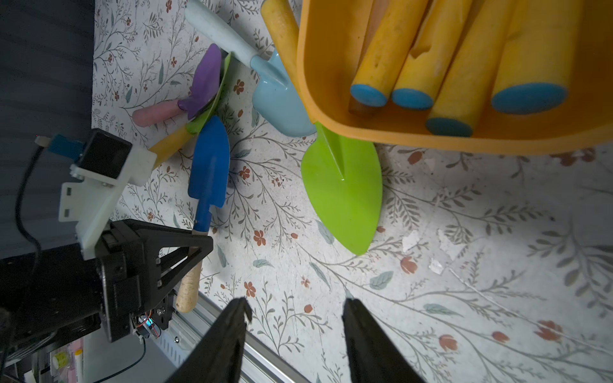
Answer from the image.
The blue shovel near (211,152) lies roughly 21cm from the fingertips.
